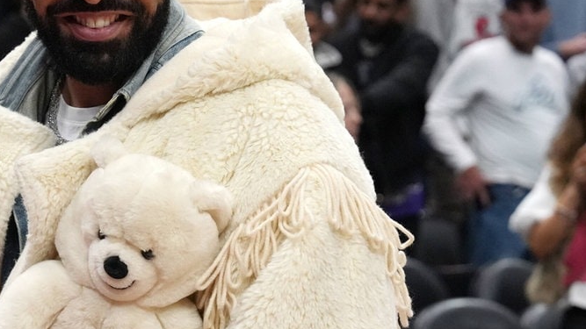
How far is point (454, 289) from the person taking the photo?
22.2 ft

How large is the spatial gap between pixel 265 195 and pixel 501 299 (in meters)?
4.50

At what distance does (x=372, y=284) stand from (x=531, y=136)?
577cm

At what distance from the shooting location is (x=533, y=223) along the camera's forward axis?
553cm

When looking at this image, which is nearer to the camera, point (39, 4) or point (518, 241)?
point (39, 4)

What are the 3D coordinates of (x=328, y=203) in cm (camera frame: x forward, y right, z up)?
(189, 4, -5)

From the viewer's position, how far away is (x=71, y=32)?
6.69 ft

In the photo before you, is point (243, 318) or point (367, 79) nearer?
point (243, 318)

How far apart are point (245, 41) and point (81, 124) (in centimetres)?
29

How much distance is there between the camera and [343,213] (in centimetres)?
189

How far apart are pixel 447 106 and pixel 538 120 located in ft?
1.47

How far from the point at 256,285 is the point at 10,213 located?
422mm

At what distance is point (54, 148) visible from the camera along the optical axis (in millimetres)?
2019

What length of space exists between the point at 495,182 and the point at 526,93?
0.48 meters

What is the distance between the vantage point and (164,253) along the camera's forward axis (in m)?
1.84

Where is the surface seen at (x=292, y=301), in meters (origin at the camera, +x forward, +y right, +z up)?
(1.85, 0.00, -0.17)

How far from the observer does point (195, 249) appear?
186 centimetres

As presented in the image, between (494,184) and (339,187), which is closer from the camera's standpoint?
(339,187)

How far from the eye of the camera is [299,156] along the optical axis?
1927 mm

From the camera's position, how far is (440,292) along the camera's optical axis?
6.07 metres

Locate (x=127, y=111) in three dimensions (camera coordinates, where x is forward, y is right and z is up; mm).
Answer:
(1997, -217, 70)
